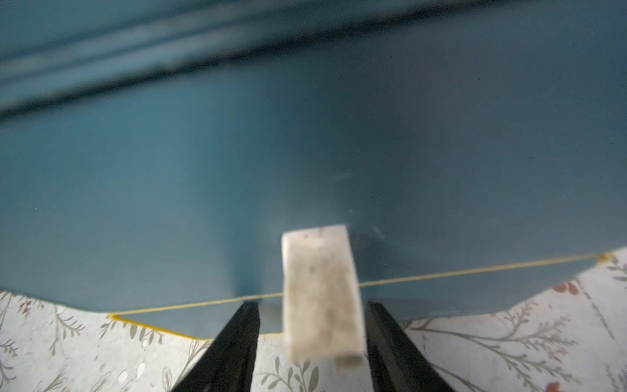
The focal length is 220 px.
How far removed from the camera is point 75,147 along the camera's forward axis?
1.37 inches

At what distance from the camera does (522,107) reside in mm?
34

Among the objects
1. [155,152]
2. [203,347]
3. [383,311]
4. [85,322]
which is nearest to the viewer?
[155,152]

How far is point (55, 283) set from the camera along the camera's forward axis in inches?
2.56

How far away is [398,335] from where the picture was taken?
0.07 m

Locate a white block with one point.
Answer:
(320,291)

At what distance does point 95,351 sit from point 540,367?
0.28 m

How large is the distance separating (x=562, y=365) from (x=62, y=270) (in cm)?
21.3

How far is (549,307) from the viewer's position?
126 millimetres

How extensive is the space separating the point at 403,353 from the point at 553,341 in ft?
0.39

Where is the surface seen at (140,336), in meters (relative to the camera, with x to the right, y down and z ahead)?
(-0.122, 0.096, 0.157)

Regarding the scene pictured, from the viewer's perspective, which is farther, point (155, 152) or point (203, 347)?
point (203, 347)

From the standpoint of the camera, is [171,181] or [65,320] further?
[65,320]

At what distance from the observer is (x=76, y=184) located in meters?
0.04

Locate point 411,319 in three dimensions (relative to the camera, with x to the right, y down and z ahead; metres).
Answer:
(0.059, 0.069, 0.128)

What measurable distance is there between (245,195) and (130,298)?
2.79 inches

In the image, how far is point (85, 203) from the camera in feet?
0.14

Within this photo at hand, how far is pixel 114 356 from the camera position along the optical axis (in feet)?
0.50
